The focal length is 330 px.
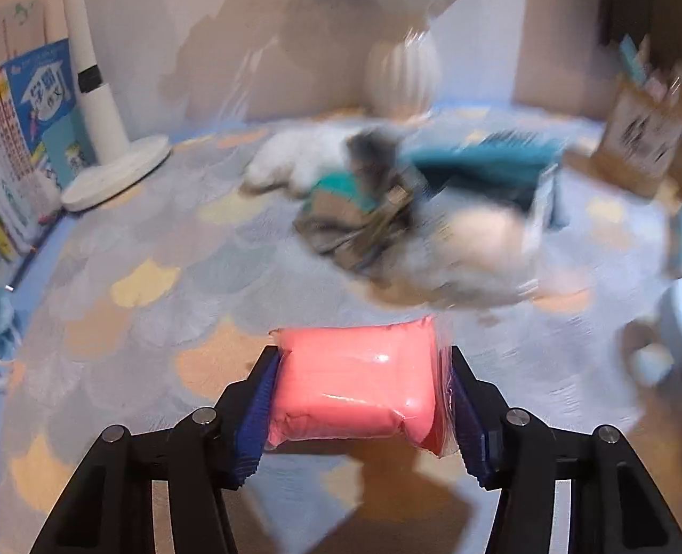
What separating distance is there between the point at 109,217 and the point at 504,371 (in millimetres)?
332

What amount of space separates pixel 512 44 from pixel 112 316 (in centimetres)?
60.4

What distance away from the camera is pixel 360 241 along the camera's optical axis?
17.7cm

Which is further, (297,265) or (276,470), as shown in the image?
(297,265)

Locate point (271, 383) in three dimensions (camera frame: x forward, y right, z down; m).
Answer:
(0.101, -0.023, 0.034)

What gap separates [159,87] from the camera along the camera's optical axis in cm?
33.6

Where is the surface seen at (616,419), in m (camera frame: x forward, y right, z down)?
(0.110, 0.138, 0.074)

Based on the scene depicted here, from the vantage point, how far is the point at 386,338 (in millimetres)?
114

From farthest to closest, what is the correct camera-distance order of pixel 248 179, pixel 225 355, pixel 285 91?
1. pixel 285 91
2. pixel 248 179
3. pixel 225 355

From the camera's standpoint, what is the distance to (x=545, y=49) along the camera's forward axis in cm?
37.2

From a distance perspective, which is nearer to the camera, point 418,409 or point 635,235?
point 418,409

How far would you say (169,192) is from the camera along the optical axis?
0.873ft

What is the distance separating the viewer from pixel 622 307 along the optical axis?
15.5 centimetres

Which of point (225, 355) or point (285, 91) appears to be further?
point (285, 91)

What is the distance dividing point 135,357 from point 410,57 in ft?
1.205

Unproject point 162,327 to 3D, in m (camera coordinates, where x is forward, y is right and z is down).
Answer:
(0.165, -0.101, 0.029)

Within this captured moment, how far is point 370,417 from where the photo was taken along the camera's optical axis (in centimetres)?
9.4

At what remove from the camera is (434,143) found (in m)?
0.300

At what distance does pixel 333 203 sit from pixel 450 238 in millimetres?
69

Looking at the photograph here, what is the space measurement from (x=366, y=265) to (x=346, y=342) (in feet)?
0.248

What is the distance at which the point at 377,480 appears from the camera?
0.111 meters

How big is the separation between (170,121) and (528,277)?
0.458m

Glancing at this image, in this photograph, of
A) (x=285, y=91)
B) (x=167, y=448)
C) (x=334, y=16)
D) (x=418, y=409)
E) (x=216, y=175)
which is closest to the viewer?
(x=167, y=448)
